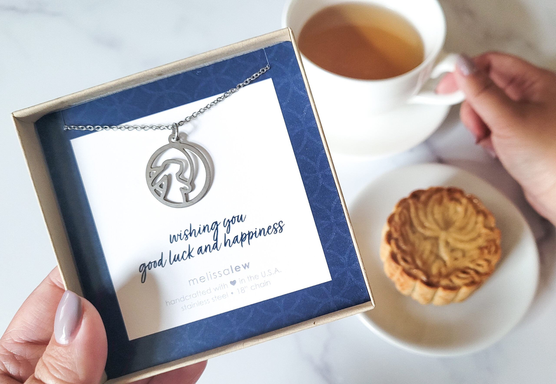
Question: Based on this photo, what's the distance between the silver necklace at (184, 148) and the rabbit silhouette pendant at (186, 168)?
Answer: 0.006 m

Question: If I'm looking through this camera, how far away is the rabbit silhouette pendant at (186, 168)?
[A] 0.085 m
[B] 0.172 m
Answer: B

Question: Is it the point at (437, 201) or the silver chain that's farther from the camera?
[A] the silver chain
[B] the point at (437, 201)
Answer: B

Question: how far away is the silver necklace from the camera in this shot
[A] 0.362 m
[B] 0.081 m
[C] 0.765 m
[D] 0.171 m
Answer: D

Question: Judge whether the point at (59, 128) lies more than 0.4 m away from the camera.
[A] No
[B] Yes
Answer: A

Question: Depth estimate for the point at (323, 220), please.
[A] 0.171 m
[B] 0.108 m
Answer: A

